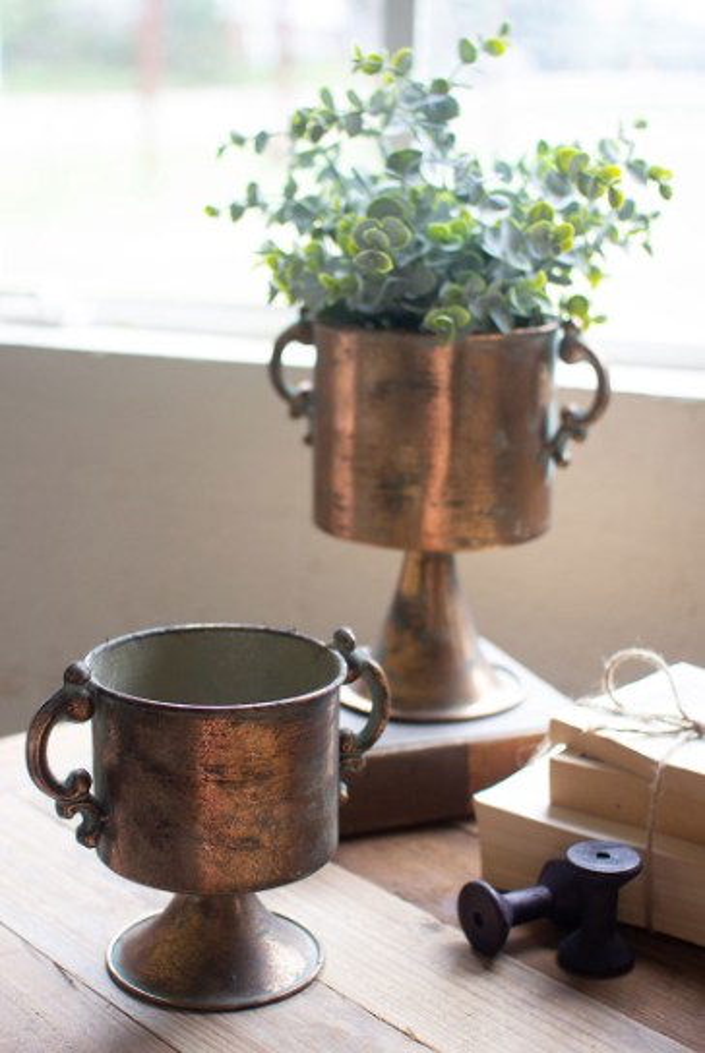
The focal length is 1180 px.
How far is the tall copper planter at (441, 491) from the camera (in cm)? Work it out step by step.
Edges: (429, 335), (429, 722)
Actual span ≈ 28.4 cm
Span in pixels = 722 - 335 = 387 px
Distance from the camera = focal length * actual span / span in pixels = 1180 * 28.4 / 387 = 86.6 cm
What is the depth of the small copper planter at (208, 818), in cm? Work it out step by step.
Edges: (208, 624), (208, 1010)
Actual span ≈ 19.4 cm
Span in pixels = 1010 - 624 = 386 px
Distance from the camera = focal length * actual span / span in pixels = 1180 * 19.4 / 386 = 59.3 cm
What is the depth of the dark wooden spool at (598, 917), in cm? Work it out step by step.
Edges: (605, 841), (595, 977)
Actual span ≈ 7.5 cm
Span in pixels = sqrt((605 - 595)^2 + (977 - 841)^2) = 136 px
Distance from the camera = focal length * actual span / span in pixels = 1180 * 7.5 / 136 = 65.1 cm
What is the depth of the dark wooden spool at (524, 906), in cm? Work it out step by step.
Edges: (460, 927), (579, 889)
Actual span ≈ 7.1 cm
Span in pixels = sqrt((579 - 460)^2 + (927 - 889)^2) = 125 px
Distance from the camera = focal length * actual span / span in pixels = 1180 * 7.1 / 125 = 67.0 cm
